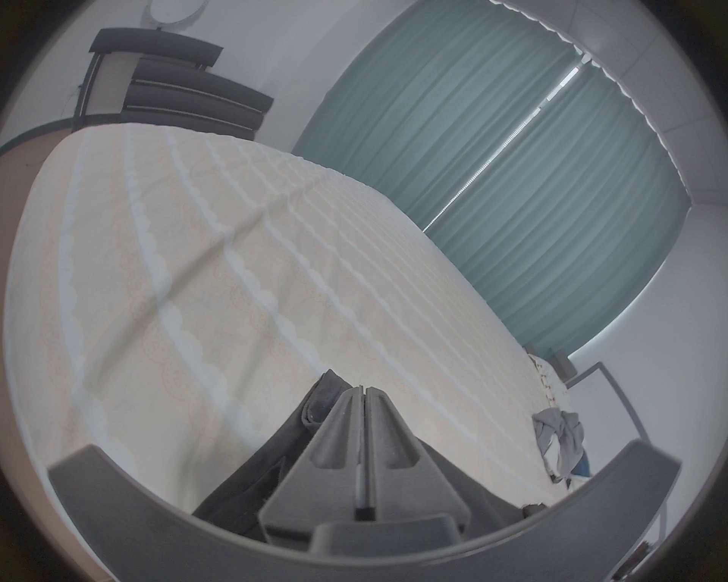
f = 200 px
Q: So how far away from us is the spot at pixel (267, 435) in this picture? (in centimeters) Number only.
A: 10
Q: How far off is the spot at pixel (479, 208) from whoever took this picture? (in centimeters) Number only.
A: 126
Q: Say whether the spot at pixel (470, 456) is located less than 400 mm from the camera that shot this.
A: Yes
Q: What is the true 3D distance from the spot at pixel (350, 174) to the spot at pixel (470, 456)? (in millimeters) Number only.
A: 1943
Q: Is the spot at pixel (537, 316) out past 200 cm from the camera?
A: No
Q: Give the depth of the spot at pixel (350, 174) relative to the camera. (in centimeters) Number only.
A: 163
